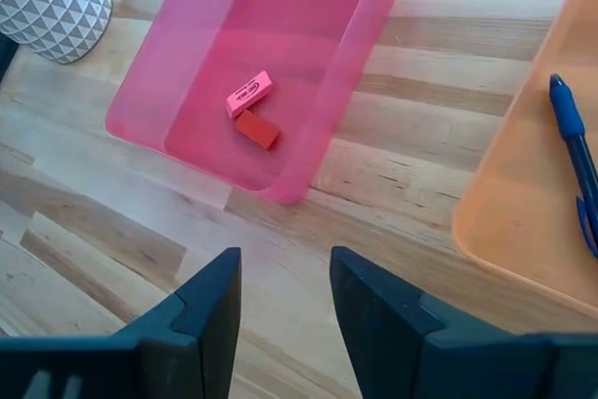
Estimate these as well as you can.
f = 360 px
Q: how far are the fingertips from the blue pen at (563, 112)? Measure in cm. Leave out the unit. 23.2
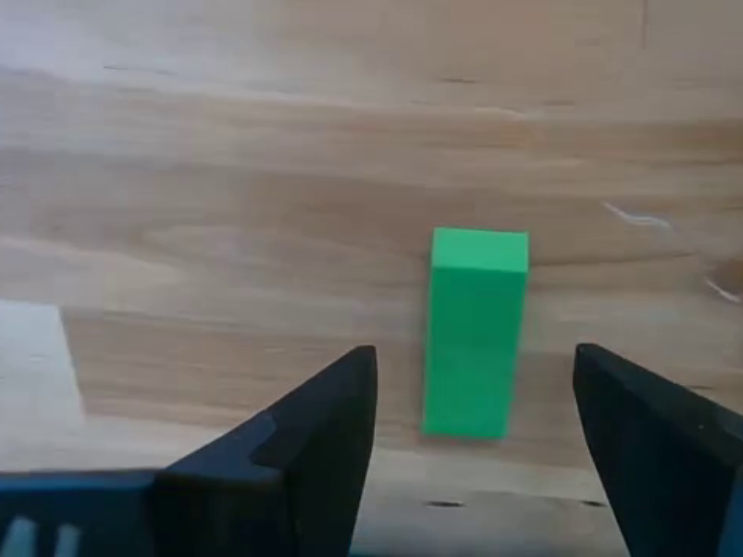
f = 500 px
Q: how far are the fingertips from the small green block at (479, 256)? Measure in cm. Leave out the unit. 2.4
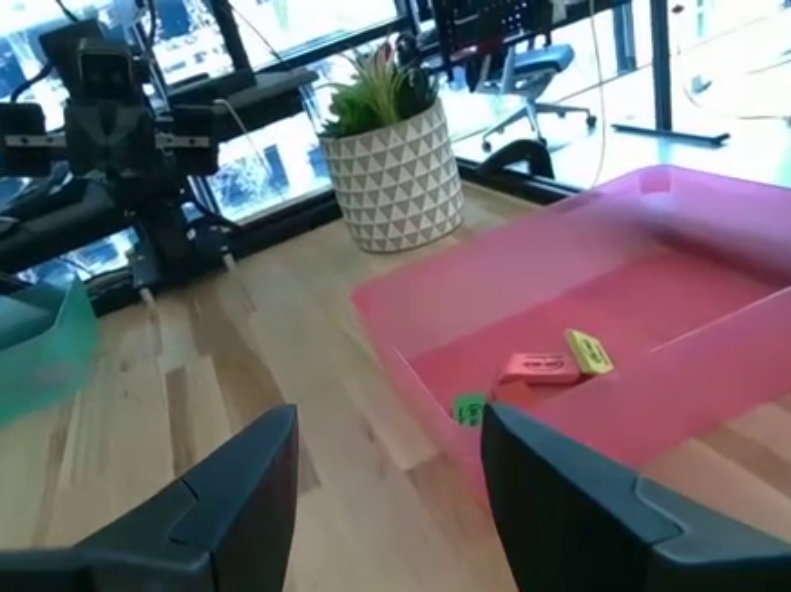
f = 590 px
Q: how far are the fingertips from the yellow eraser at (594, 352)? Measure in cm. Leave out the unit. 28.6
